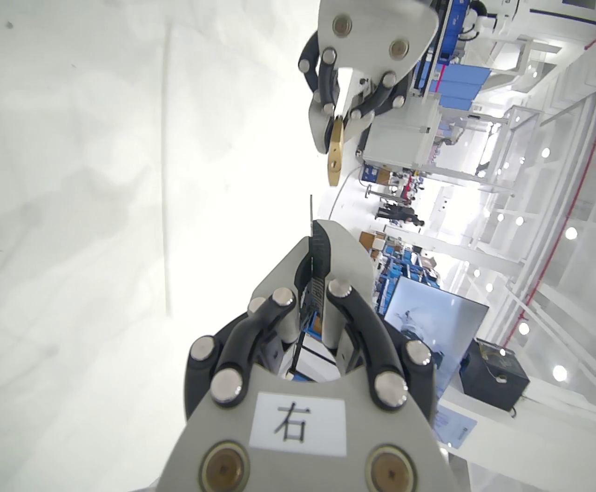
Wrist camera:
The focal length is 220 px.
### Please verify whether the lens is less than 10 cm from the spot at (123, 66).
no

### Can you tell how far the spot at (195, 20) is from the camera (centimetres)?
17.4

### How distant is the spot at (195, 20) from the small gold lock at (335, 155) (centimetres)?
16.9

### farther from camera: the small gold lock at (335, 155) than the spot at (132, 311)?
no

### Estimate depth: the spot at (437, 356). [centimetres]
208.9

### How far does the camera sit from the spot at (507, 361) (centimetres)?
257.1

